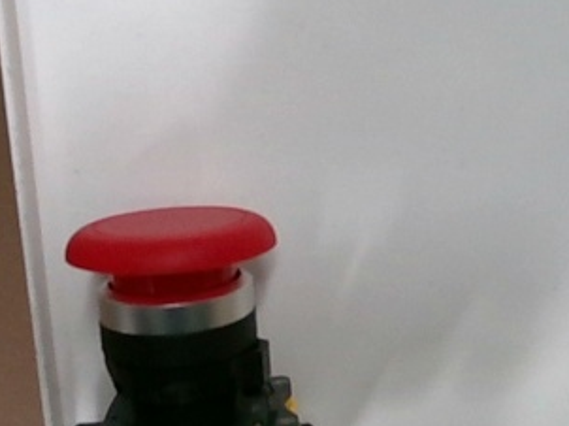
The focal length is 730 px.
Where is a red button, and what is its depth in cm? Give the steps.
Position in the image: (164, 253)
Edge pixels: (70, 262), (271, 247)
Apparent span = sqrt((271 - 70)^2 + (262 - 247)^2) = 202 px
Actual span: about 4.3 cm
Distance from the camera = focal length * actual span / apparent span = 730 * 4.3 / 202 = 15.5 cm
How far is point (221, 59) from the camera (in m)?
0.213
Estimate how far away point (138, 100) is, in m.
0.215
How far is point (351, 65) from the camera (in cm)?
21.4
